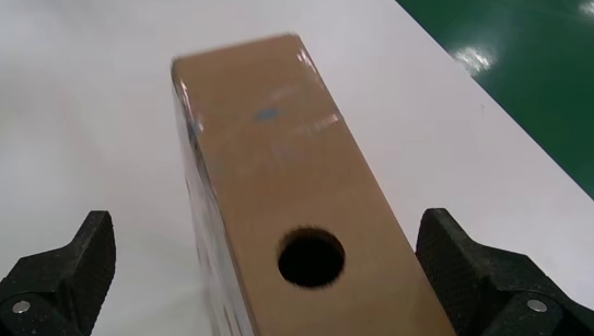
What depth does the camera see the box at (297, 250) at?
The box at (297, 250) has a depth from the camera of 5.7 in.

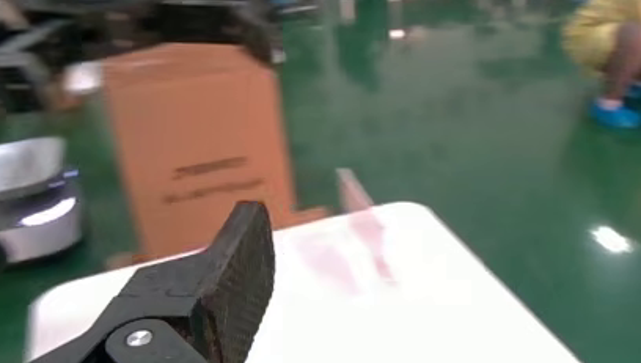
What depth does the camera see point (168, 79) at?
Point (168, 79) has a depth from the camera of 58.5 in.

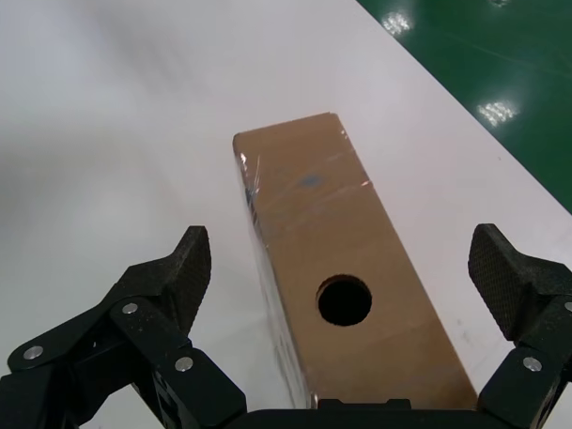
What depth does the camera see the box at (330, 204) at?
The box at (330, 204) has a depth from the camera of 6.5 in.

